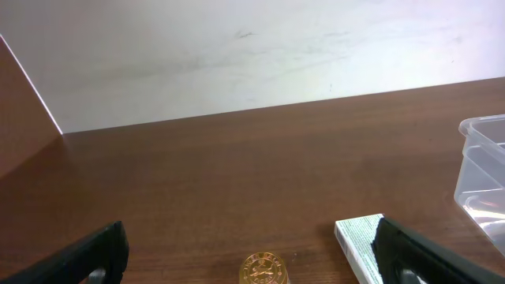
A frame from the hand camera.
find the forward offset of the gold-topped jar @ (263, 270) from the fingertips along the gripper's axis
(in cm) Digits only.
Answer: 6.8
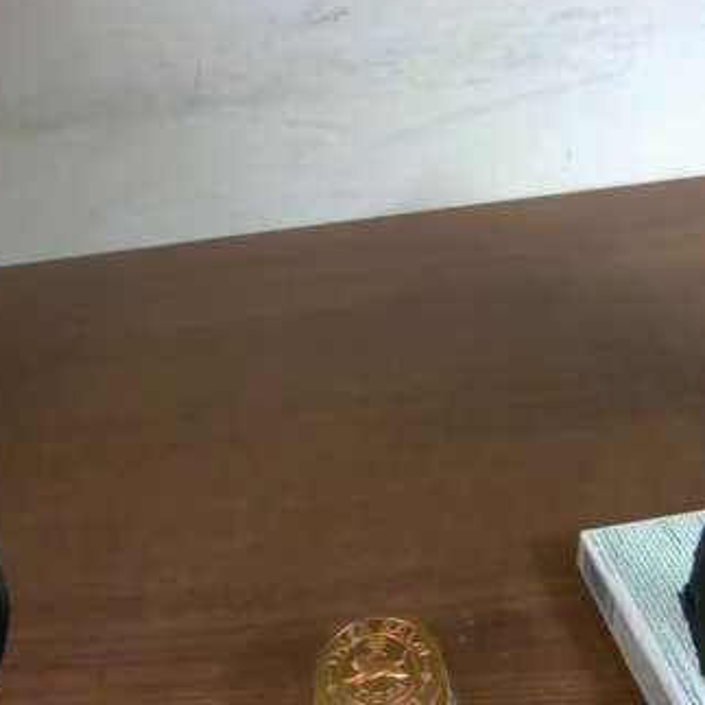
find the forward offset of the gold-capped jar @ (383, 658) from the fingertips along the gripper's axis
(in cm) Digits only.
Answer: 7.1
